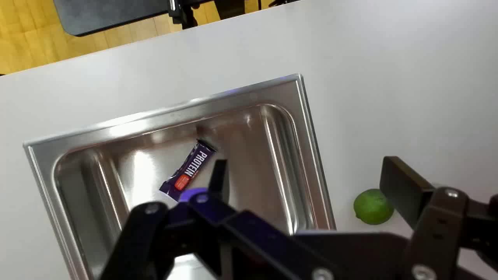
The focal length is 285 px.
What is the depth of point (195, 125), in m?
0.584
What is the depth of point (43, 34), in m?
1.458
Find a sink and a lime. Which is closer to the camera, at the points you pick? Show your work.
Sink: at (167, 117), depth: about 46.0 cm
Lime: at (369, 208), depth: about 55.0 cm
Compare the depths: 46.0 < 55.0
Answer: sink
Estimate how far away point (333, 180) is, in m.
0.570
